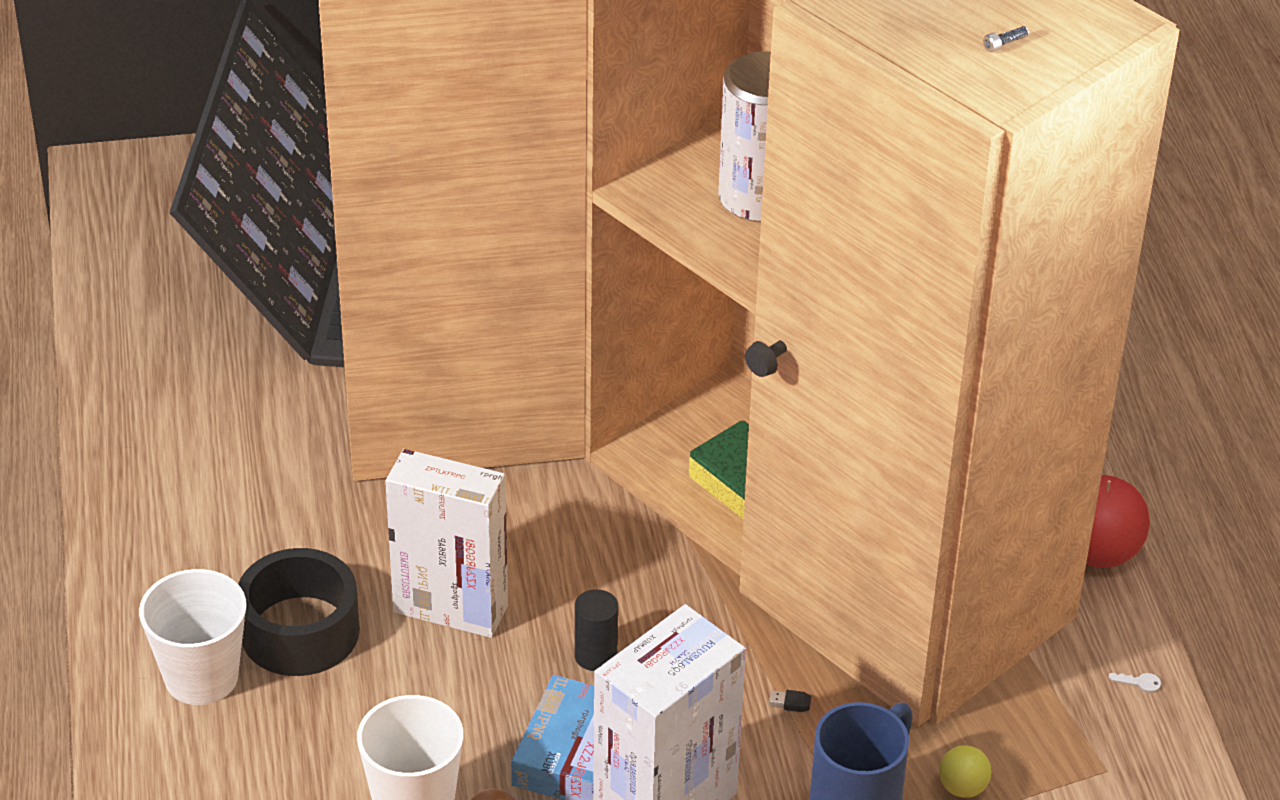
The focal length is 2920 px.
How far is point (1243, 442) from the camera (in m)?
3.90
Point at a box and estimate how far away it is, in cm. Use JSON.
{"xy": [670, 714], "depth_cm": 210.2}
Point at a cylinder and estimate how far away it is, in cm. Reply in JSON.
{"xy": [595, 628], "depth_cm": 230.6}
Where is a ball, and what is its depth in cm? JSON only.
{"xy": [965, 771], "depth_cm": 222.5}
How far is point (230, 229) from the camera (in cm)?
255.1
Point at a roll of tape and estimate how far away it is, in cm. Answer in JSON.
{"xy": [303, 640], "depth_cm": 230.4}
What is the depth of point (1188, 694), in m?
2.33
